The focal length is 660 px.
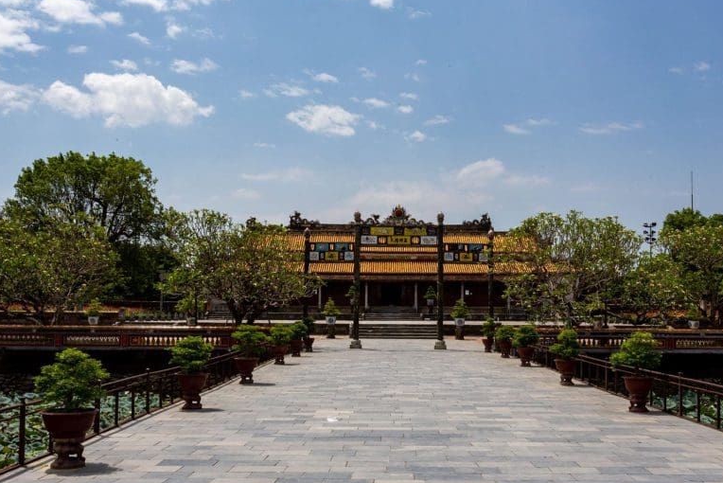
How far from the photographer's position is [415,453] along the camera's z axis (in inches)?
398

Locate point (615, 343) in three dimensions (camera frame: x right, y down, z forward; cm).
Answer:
(1205, 482, 3029)

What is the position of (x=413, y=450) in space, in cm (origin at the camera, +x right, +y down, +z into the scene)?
(82, 333, 1031)

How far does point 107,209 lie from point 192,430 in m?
50.4

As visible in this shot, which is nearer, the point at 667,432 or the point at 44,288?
the point at 667,432

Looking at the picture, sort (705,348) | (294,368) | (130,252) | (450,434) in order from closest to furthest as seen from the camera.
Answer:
1. (450,434)
2. (294,368)
3. (705,348)
4. (130,252)

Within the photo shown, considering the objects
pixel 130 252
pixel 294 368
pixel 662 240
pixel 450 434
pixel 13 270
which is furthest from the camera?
pixel 130 252

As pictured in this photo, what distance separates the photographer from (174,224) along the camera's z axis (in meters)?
38.6

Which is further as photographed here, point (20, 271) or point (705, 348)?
point (20, 271)

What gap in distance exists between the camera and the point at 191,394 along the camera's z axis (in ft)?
48.2

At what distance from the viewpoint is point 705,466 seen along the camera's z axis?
9049 mm

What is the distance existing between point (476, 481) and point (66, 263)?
36216 millimetres

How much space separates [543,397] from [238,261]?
2374 cm

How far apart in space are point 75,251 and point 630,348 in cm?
3410

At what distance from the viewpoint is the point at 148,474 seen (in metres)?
8.86

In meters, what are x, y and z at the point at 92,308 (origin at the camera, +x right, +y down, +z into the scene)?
(-17.54, 4.40, 44.06)

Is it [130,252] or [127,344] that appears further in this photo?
[130,252]

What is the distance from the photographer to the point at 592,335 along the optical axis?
30509 millimetres

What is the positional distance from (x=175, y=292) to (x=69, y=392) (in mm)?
30212

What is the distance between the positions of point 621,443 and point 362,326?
33.5 metres

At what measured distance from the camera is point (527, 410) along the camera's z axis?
14.3 m

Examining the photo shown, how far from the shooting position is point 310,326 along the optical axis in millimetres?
37344

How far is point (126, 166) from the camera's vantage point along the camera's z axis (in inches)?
2303
